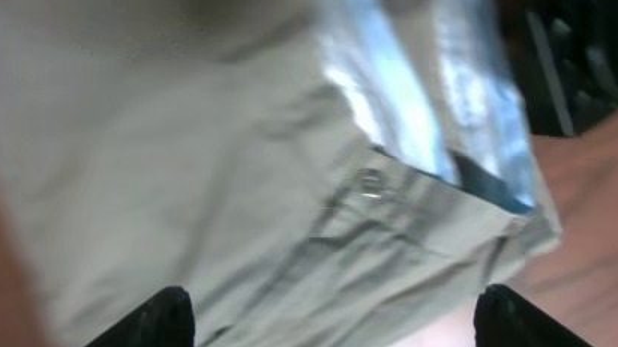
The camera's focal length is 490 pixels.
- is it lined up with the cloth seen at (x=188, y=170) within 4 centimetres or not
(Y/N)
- N.
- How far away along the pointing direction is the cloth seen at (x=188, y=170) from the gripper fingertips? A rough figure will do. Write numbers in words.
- Fifteen centimetres.
